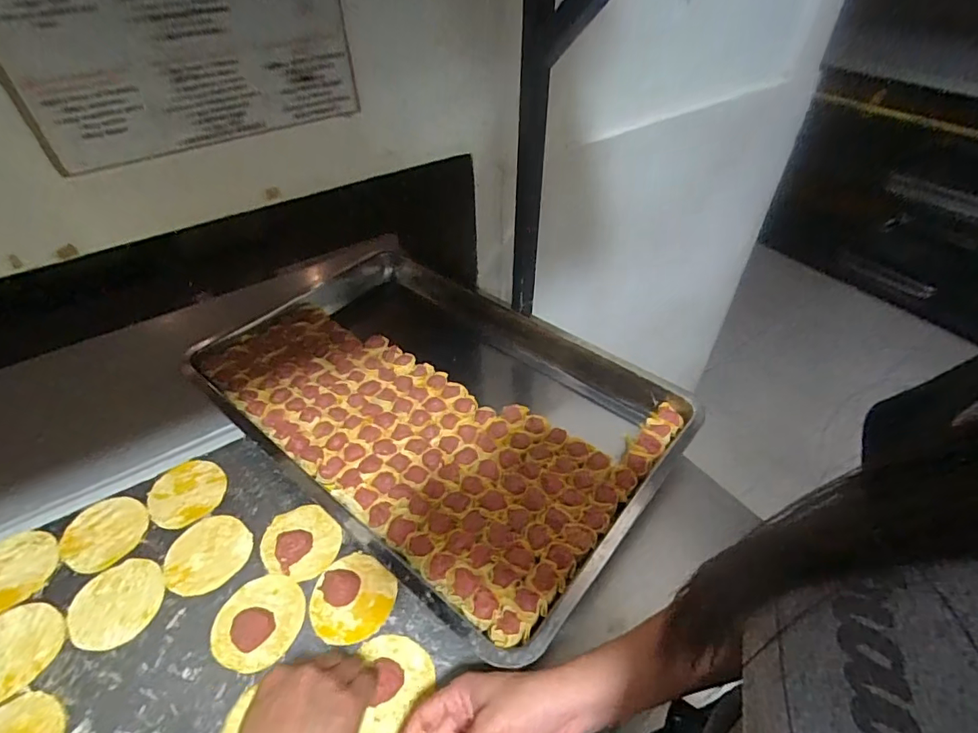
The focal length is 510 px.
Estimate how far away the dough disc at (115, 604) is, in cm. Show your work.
Edges: (67, 629), (164, 581)
Actual size ≈ 10.7 cm
Apparent size = √((164 − 67)² + (629 − 581)²) = 108 px
Depth = focal length × actual size / apparent size = 510 × 10.7 / 108 = 50.5 cm
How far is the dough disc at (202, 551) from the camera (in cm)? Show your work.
Edges: (168, 590), (243, 523)
Actual size ≈ 10.6 cm
Apparent size = √((243 − 168)² + (590 − 523)²) = 101 px
Depth = focal length × actual size / apparent size = 510 × 10.6 / 101 = 53.5 cm
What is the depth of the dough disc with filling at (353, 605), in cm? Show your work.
Edges: (383, 566), (318, 636)
Actual size ≈ 9.5 cm
Apparent size = √((383 − 318)² + (636 − 566)²) = 96 px
Depth = focal length × actual size / apparent size = 510 × 9.5 / 96 = 50.5 cm
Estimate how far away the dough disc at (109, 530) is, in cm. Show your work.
Edges: (64, 564), (142, 503)
Actual size ≈ 10.7 cm
Apparent size = √((142 − 64)² + (564 − 503)²) = 99 px
Depth = focal length × actual size / apparent size = 510 × 10.7 / 99 = 55.1 cm
